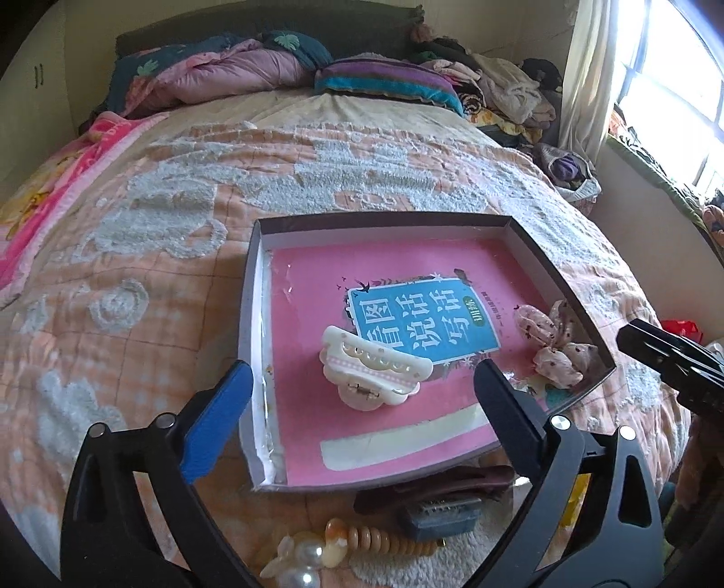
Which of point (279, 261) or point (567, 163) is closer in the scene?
point (279, 261)

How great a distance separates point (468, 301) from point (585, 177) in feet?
4.96

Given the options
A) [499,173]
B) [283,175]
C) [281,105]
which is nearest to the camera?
[283,175]

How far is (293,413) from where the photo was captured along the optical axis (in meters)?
0.17

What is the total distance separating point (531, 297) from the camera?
266mm

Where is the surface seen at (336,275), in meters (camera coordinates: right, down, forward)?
(-0.022, -0.012, 0.257)

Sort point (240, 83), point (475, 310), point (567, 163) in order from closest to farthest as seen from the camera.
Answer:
point (475, 310), point (240, 83), point (567, 163)

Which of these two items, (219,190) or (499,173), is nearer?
(219,190)

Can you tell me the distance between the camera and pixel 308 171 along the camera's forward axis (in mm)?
389

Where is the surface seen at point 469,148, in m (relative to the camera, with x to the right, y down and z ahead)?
(0.258, -0.333, 0.567)

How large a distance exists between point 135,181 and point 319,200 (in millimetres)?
360

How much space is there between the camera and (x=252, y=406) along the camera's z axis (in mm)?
150

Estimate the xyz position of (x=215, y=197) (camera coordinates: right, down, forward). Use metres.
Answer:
(-0.191, -0.118, 0.315)

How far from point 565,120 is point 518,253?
1.68 metres

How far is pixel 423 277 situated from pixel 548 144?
5.768 ft

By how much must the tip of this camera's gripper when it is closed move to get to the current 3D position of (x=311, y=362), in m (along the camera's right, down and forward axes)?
(-0.036, 0.020, 0.067)

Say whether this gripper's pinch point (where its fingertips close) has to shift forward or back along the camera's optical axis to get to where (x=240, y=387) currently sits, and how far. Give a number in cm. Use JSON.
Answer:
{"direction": "back", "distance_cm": 3.9}

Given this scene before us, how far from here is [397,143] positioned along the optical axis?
20.78 inches

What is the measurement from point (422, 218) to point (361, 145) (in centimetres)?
29.3

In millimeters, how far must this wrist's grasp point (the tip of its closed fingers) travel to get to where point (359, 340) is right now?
51

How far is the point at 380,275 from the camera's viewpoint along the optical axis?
26.2 cm

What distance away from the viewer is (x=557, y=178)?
3.603 ft

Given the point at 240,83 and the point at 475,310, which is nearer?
the point at 475,310

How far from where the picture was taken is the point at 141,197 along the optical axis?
0.31 m

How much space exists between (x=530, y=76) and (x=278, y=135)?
1.88 metres

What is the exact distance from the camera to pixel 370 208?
341mm

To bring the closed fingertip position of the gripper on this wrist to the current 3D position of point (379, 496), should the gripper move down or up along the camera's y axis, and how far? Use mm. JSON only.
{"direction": "down", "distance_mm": 83}
